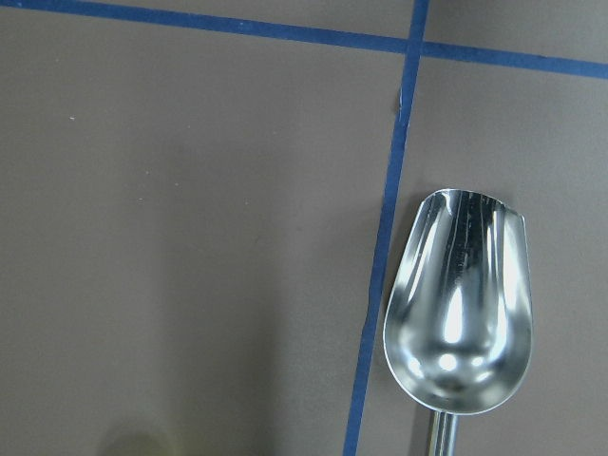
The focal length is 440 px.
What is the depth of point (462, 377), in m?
0.30
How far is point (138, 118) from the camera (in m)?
0.32
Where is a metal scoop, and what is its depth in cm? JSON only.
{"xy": [459, 320], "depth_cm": 30.5}
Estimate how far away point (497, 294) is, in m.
0.30
